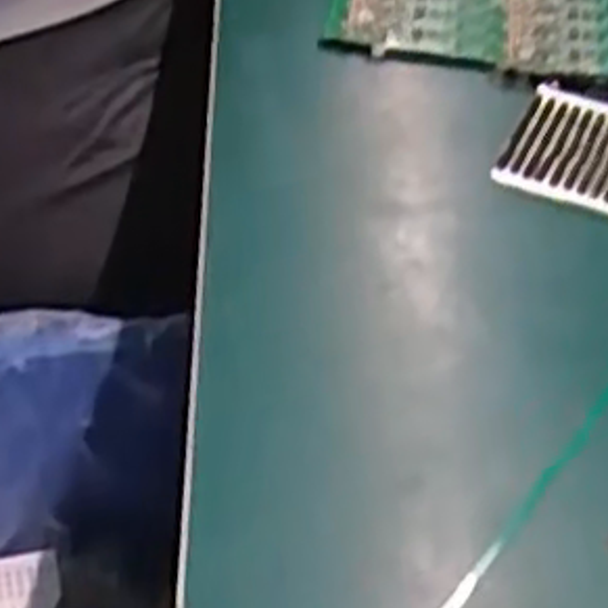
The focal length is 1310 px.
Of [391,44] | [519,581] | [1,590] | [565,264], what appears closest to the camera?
[519,581]

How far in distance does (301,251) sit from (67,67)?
326 mm

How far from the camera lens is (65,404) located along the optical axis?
0.721 meters

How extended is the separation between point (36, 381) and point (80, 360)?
0.026 meters

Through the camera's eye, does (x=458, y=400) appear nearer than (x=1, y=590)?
Yes

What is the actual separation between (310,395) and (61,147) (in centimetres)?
38.5

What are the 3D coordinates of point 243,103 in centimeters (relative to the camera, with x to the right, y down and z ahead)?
(-2.8, -9.5, 63.3)

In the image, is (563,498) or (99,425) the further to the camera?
(99,425)

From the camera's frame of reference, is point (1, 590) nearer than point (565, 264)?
No

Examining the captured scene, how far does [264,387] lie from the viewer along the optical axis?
0.498 m

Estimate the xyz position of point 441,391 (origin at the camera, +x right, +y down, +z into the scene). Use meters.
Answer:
(0.054, 0.035, 0.514)

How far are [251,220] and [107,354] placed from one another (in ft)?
0.548

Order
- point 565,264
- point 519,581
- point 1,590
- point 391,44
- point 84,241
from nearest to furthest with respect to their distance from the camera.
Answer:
point 519,581
point 565,264
point 391,44
point 1,590
point 84,241

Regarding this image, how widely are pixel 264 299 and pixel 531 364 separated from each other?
114 millimetres

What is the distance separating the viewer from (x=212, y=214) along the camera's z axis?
0.586 metres

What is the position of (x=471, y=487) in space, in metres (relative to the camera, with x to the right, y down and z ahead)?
(0.061, 0.067, 0.472)

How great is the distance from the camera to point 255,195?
0.598m

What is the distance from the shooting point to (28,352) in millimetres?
708

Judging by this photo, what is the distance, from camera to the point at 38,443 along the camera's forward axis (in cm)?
73.3

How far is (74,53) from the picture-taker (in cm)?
84.0

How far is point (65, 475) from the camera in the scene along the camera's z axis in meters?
0.754

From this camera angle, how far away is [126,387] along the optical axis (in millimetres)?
725
